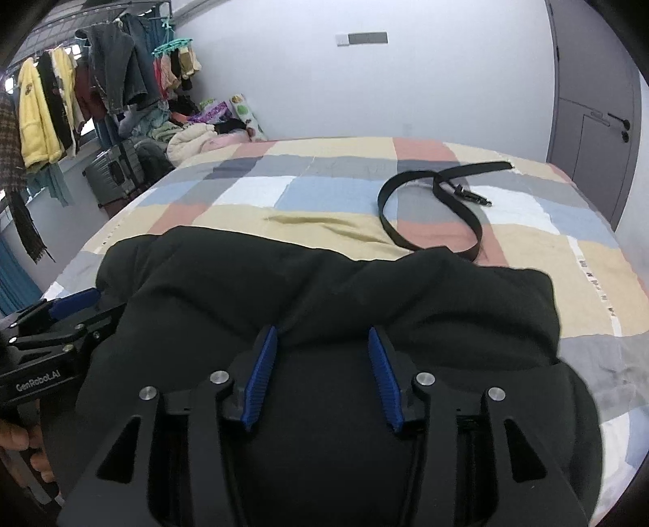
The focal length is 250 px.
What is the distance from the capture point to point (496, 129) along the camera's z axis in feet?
4.004

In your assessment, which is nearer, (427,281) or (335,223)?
(427,281)

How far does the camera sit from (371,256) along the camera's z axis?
368 mm

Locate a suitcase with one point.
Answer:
(114, 170)

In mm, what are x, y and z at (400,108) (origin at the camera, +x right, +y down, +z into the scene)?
(536, -1097, 1400)

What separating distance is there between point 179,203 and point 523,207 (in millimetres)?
890

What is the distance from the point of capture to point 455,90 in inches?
45.84

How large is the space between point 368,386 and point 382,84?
5.962 feet

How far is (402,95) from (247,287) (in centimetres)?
178.1

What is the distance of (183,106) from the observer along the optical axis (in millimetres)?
1605

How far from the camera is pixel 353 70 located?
1.296 m

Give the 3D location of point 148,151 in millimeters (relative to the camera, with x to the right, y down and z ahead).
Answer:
(-1362, -915, 1448)

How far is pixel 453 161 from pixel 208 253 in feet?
2.301

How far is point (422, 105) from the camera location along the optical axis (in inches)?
52.34

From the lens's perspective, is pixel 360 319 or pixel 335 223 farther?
pixel 335 223

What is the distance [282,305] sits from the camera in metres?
0.115

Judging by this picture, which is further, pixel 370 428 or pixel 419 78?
pixel 419 78

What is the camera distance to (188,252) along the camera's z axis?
12.9 centimetres
